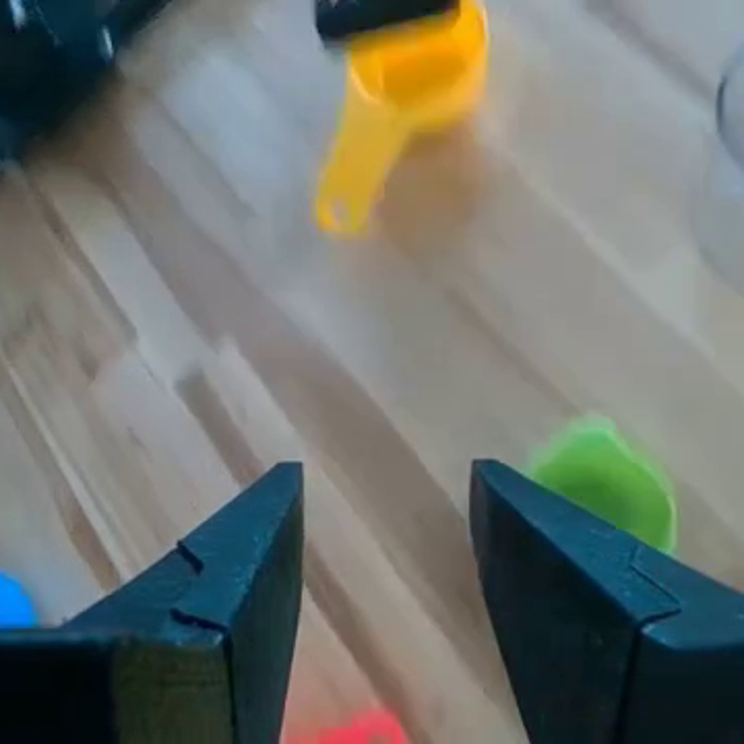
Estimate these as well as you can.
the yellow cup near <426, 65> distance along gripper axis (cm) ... 25.2
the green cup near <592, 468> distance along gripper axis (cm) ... 16.5
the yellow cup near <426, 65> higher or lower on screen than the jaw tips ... higher
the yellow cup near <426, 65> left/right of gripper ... right
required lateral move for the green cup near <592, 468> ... right
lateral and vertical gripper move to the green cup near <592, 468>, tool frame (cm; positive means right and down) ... (10.3, 8.7)
